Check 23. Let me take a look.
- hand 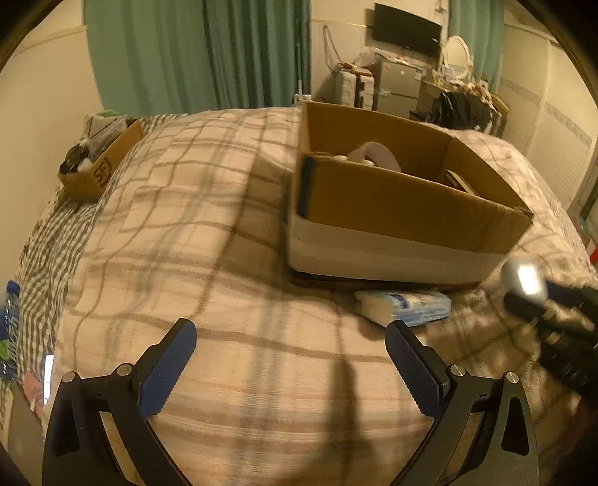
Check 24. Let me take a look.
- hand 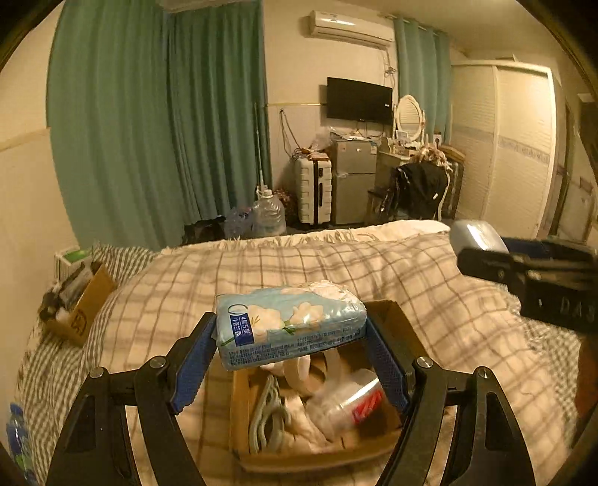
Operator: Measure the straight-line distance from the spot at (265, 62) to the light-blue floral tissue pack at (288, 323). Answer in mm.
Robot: The distance of the spot at (265, 62) from the light-blue floral tissue pack at (288, 323) is about 2356mm.
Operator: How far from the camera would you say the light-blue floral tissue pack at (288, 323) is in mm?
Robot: In this image, the depth of the light-blue floral tissue pack at (288, 323) is roughly 94mm.
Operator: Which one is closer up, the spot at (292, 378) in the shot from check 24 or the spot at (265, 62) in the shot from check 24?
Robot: Between the spot at (292, 378) in the shot from check 24 and the spot at (265, 62) in the shot from check 24, the lens is nearest to the spot at (292, 378) in the shot from check 24.
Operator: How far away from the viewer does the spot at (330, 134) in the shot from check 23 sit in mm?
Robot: The spot at (330, 134) in the shot from check 23 lies at roughly 248mm from the camera.
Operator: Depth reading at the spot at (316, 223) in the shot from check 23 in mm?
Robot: The estimated depth of the spot at (316, 223) in the shot from check 23 from the camera is 131mm.
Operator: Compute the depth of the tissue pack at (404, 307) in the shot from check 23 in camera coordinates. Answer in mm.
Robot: The distance between the lens and the tissue pack at (404, 307) in the shot from check 23 is 140mm.
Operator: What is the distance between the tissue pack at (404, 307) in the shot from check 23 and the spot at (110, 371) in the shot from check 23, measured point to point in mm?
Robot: A string stretched from the tissue pack at (404, 307) in the shot from check 23 to the spot at (110, 371) in the shot from check 23 would measure 188mm.
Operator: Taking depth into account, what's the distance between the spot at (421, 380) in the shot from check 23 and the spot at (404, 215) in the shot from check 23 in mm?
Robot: Straight-line distance, the spot at (421, 380) in the shot from check 23 to the spot at (404, 215) in the shot from check 23: 89mm.
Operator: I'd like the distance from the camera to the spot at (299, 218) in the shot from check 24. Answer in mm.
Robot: The spot at (299, 218) in the shot from check 24 is at a depth of 2051mm.
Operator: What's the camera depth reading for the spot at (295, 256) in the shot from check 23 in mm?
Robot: The camera depth at the spot at (295, 256) in the shot from check 23 is 157mm.
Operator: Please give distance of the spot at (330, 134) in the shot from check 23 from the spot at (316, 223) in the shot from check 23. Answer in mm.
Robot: Going straight from the spot at (330, 134) in the shot from check 23 to the spot at (316, 223) in the shot from check 23 covers 177mm.
